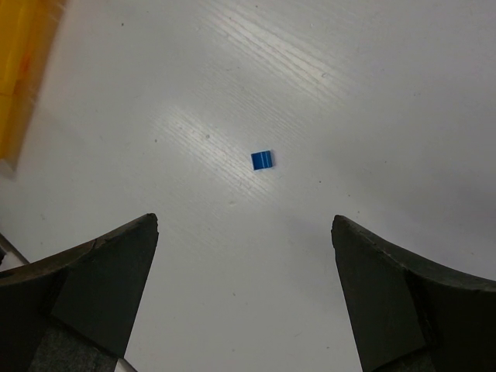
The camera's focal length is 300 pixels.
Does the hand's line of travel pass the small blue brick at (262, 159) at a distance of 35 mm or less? No
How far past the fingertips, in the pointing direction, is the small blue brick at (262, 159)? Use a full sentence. Ignoring sideways offset, the small blue brick at (262, 159) is ahead of the fingertips along the approach axis by 117 mm.
